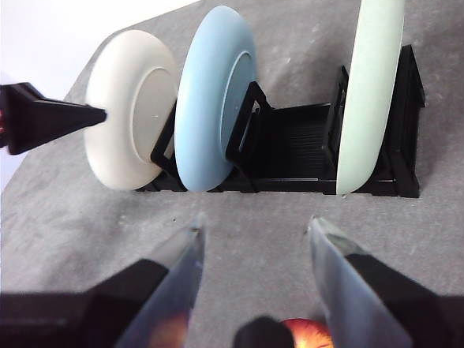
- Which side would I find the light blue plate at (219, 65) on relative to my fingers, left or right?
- Left.
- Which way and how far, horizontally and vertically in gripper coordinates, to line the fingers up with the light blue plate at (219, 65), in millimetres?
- 34 mm to the left, 34 mm up.
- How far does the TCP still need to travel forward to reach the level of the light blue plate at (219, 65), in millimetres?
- 208 mm.
